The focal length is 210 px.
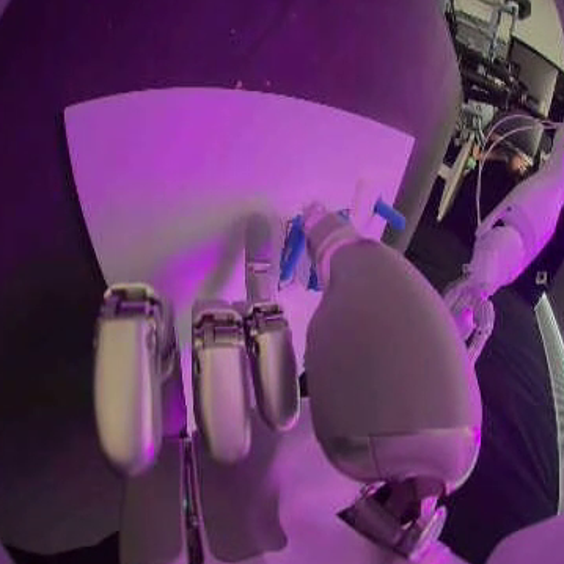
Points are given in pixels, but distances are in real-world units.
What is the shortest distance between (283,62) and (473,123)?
152.1 cm

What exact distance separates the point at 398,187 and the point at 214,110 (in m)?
0.328

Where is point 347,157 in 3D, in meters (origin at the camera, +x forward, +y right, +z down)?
(0.179, 0.061, -0.094)

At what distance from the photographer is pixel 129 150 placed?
71mm

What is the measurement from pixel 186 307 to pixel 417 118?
1.189ft

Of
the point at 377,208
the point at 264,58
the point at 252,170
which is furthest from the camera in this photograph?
the point at 377,208

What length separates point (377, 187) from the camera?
25.2cm

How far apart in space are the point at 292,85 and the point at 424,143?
36.8cm

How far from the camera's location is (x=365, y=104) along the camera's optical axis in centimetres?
15.7

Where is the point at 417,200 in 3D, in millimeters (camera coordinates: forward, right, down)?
(463, 353, -173)

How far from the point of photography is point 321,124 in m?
0.138

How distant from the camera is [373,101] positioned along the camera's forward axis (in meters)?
0.161

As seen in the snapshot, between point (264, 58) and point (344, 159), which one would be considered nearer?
point (264, 58)

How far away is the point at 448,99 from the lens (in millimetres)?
313

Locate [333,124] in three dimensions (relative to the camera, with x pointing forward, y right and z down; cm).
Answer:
(14.6, 4.0, -10.0)

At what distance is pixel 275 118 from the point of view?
0.112 meters

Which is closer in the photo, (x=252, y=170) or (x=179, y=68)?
(x=179, y=68)

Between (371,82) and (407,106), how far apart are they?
0.111 metres

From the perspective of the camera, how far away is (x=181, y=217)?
0.342 feet

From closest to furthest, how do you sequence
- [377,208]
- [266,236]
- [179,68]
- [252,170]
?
[179,68]
[252,170]
[266,236]
[377,208]

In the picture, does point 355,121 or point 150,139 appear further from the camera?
point 355,121

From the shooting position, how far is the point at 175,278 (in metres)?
0.118

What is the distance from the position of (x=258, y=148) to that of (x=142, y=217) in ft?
0.235
